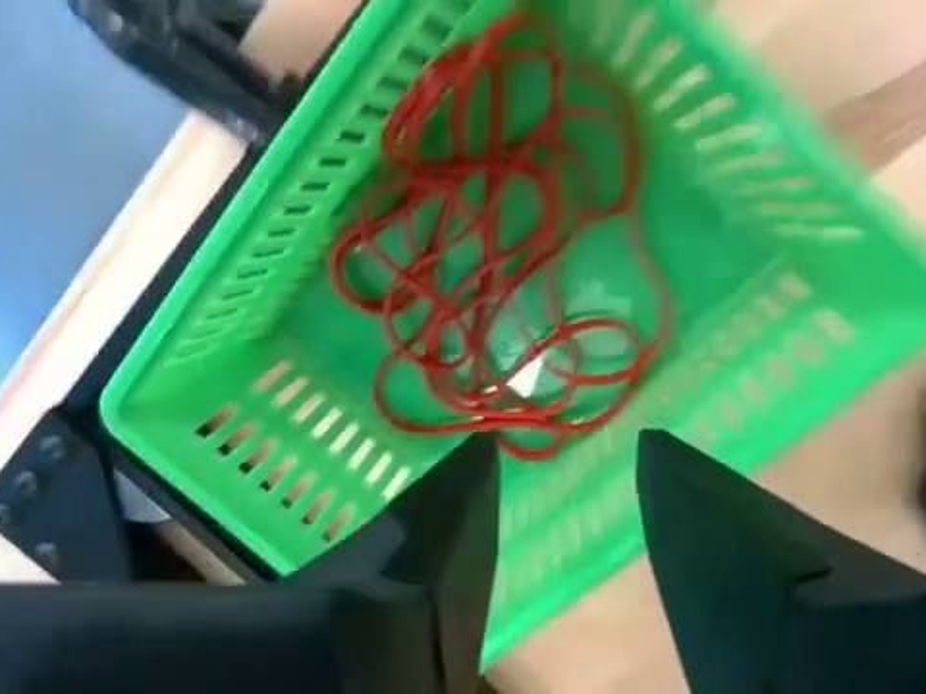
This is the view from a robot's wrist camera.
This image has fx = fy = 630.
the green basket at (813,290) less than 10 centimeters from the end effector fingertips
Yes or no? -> yes
